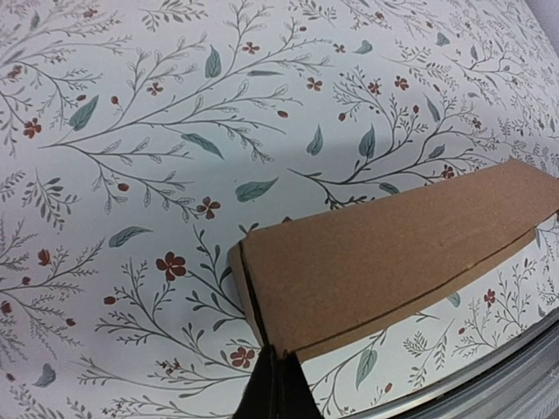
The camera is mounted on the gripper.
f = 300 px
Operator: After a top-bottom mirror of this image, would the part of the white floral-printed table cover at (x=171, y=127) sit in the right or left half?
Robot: left
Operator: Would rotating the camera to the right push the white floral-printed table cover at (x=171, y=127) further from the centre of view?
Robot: yes
